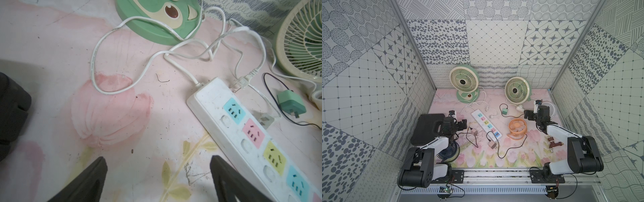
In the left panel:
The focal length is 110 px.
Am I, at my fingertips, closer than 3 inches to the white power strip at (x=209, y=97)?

no

